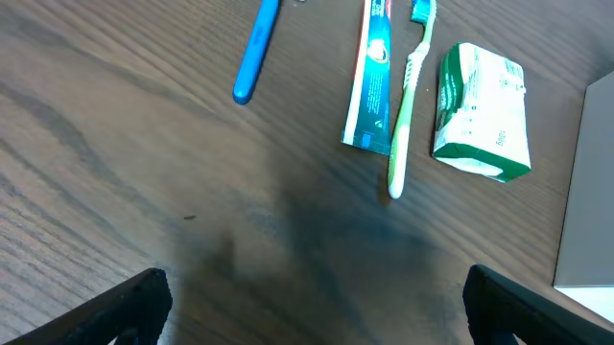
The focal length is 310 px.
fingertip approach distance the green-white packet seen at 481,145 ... 10.2 cm
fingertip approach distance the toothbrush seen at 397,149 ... 11.2 cm
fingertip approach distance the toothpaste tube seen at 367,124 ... 12.3 cm
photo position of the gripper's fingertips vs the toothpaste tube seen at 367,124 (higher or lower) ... lower
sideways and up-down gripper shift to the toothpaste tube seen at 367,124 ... 3.8 cm to the right and 1.2 cm up
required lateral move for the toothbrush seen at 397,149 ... right
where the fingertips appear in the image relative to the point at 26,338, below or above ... above
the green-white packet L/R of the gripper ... right
